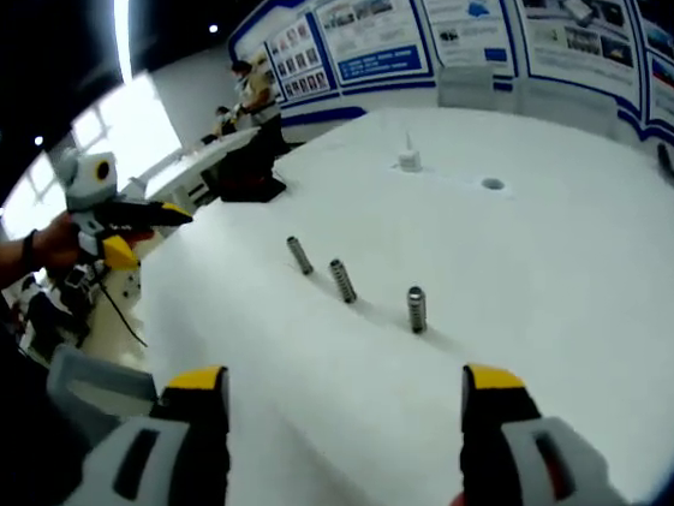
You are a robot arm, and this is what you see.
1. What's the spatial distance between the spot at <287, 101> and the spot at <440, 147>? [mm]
3486
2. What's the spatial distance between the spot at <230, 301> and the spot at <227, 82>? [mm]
4816
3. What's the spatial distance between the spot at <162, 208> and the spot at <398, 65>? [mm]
2400
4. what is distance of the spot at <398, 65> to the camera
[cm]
180.2
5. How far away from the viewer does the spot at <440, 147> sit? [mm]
532
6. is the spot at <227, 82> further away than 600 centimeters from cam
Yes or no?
No
